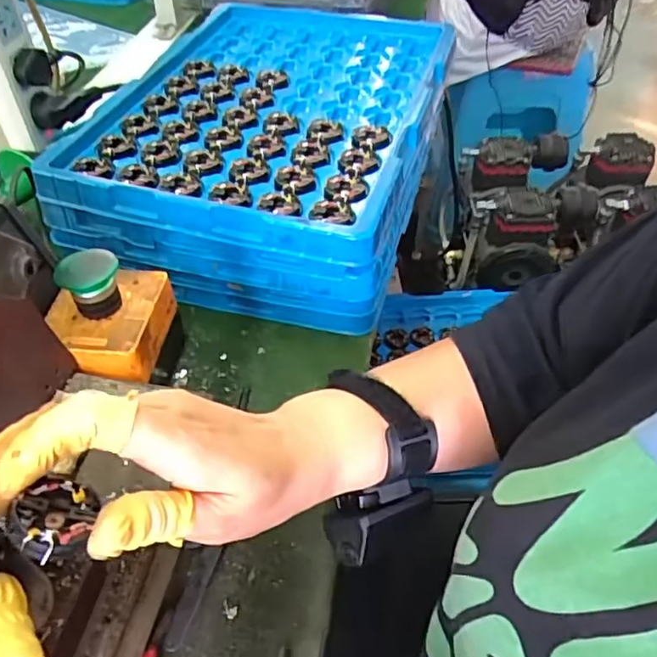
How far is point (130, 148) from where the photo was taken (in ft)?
1.548

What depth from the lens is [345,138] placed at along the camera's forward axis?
48.8 centimetres

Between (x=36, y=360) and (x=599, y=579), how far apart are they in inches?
11.77

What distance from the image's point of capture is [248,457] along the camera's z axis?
0.246 metres

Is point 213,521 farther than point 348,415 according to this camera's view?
No

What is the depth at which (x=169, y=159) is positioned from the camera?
1.510 ft

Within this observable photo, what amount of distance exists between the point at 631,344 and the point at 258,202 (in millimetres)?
262

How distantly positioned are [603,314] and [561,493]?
111 millimetres

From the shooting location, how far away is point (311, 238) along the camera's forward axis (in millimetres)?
386

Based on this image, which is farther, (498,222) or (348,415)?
(498,222)

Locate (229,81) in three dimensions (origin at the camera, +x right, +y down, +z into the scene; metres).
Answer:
(-0.095, -0.237, 0.551)

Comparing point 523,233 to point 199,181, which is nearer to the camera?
point 199,181

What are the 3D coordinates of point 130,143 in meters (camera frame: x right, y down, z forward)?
(-0.166, -0.155, 0.476)

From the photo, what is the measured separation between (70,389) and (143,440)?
162mm

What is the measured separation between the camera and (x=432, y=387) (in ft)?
1.123

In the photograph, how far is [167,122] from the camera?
495 mm

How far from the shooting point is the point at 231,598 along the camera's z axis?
1.035ft

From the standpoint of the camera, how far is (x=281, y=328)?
44.9 centimetres

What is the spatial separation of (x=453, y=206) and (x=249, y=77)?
2.073 feet

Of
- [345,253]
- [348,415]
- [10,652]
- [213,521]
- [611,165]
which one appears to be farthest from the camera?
[611,165]

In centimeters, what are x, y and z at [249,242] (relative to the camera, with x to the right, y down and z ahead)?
(-5.6, -6.1, 40.5)

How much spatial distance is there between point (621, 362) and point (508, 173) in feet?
2.639

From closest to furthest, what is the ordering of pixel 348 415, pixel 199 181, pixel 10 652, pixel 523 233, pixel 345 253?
pixel 10 652 → pixel 348 415 → pixel 345 253 → pixel 199 181 → pixel 523 233
